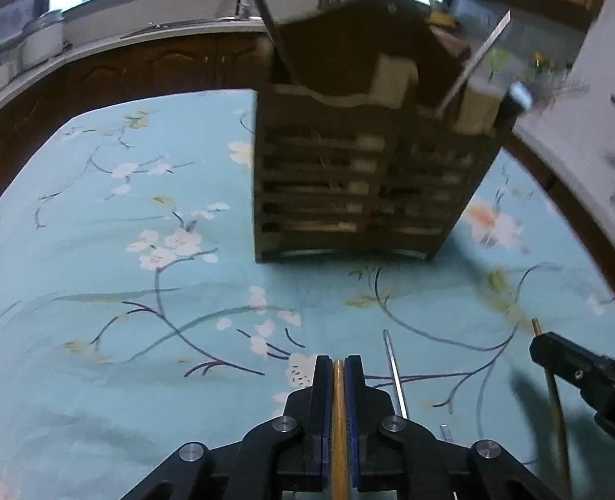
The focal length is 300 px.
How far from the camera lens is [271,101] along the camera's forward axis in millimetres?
125

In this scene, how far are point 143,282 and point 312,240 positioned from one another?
0.378 ft

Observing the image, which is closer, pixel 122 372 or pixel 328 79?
pixel 122 372

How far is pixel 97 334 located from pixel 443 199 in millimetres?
234

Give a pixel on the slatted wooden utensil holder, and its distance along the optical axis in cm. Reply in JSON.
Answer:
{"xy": [363, 188], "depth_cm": 16.9}

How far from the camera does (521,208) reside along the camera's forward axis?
0.317 m

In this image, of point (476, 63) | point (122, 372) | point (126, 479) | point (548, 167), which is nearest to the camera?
point (126, 479)

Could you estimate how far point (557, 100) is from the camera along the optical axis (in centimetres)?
61.6

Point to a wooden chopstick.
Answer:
(340, 492)

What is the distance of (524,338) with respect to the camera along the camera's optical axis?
184 millimetres

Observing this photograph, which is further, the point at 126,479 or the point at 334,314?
the point at 334,314

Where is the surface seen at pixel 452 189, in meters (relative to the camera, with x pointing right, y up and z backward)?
(0.090, 0.041, -0.176)

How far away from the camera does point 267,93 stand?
122mm

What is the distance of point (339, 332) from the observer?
17.3cm

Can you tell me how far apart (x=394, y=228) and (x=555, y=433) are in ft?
0.635

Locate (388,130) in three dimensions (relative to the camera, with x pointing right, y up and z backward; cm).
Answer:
(3.9, 6.1, -14.1)

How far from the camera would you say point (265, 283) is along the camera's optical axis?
19.0cm

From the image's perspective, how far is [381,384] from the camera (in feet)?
0.504

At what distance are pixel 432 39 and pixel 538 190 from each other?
1.167ft
